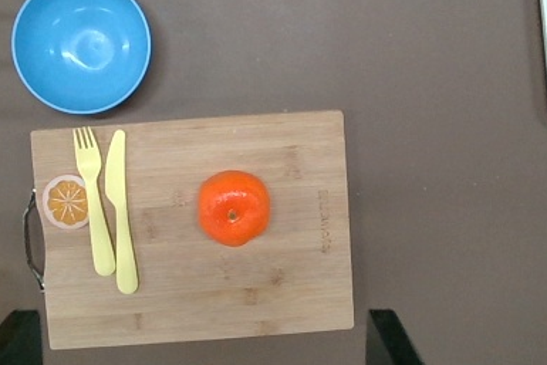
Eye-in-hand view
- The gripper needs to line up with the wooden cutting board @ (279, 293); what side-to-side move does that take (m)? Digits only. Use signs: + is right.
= +0.051
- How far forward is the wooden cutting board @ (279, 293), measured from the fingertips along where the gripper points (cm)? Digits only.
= 41.1
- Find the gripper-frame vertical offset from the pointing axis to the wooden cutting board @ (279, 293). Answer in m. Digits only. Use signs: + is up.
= -0.166
